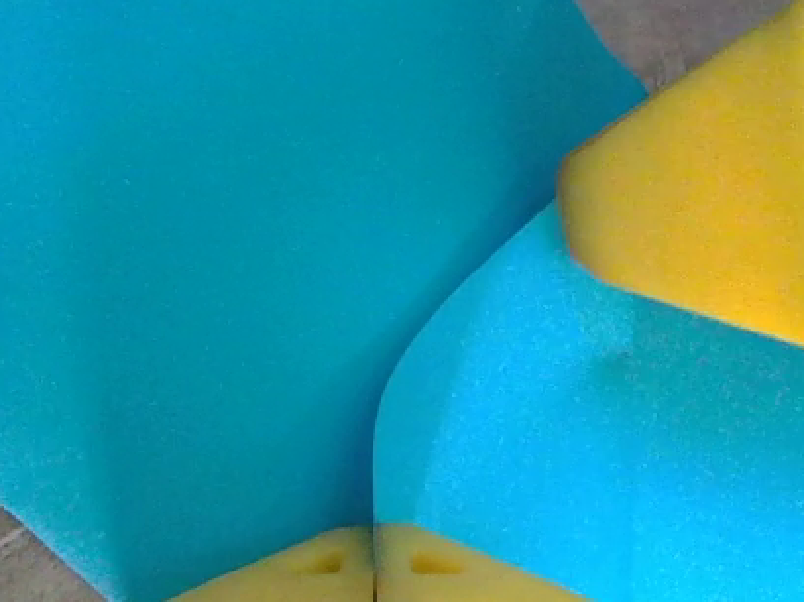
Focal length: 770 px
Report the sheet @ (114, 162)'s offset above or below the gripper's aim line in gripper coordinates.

up by 4.7 centimetres

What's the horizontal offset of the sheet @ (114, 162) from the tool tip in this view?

left by 2.8 centimetres

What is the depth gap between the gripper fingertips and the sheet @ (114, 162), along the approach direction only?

around 1.1 centimetres

